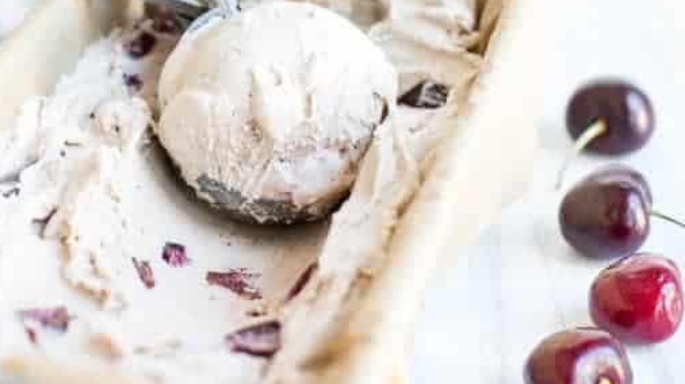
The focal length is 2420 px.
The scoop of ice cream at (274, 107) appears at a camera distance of 61.3 cm.
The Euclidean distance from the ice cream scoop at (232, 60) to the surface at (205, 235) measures 4.5 cm.
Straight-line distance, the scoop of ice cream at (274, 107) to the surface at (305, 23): 2.8 cm.
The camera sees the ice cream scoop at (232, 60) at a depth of 62.1 cm.
